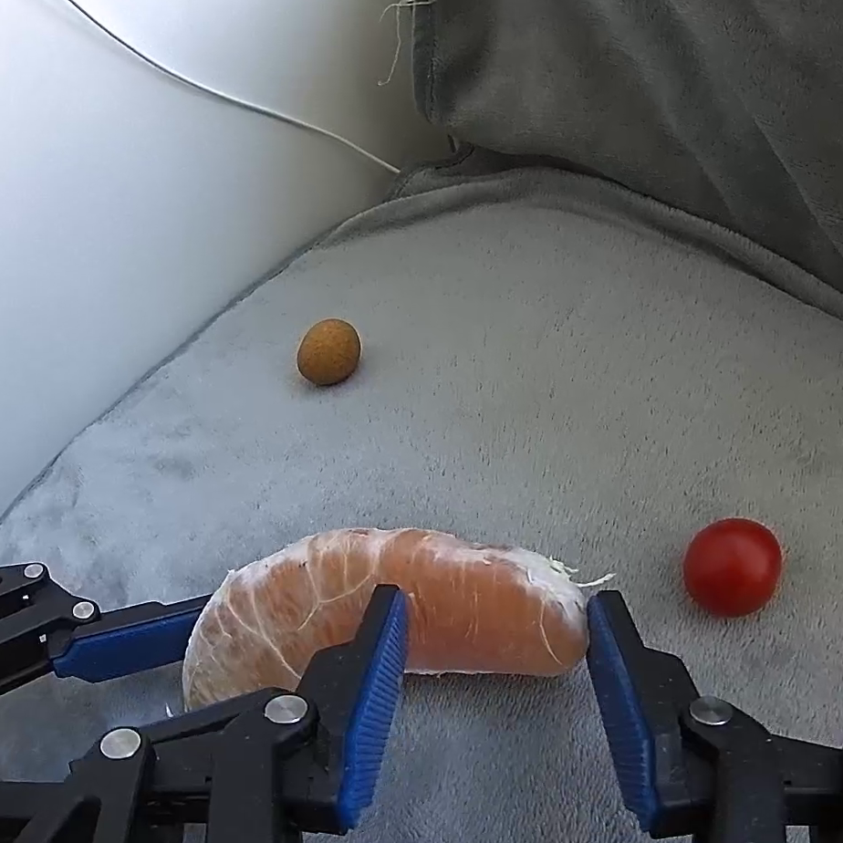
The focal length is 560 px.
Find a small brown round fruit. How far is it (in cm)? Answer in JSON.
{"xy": [328, 352], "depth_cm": 21.2}
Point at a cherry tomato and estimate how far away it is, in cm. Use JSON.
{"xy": [732, 567], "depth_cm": 12.3}
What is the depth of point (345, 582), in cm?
12.6
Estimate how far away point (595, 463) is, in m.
0.17
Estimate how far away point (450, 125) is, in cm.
26.4
